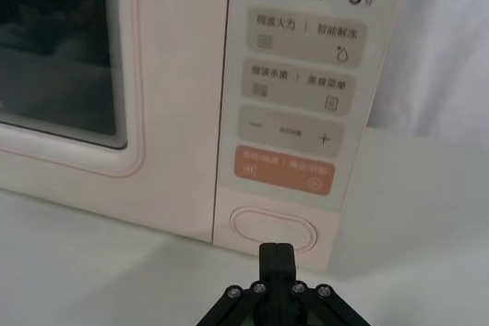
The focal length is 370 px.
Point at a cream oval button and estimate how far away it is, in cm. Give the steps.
Location: (256, 225)
Endpoints: (231, 219), (316, 238)
Apparent span = √((316 - 231)² + (238 - 219)²) = 87 px
Actual span ≈ 5.6 cm
Depth = focal length · actual span / apparent span = 370 · 5.6 / 87 = 23.8 cm
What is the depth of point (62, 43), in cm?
21.4
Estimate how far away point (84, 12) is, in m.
0.200
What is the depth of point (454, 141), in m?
0.551
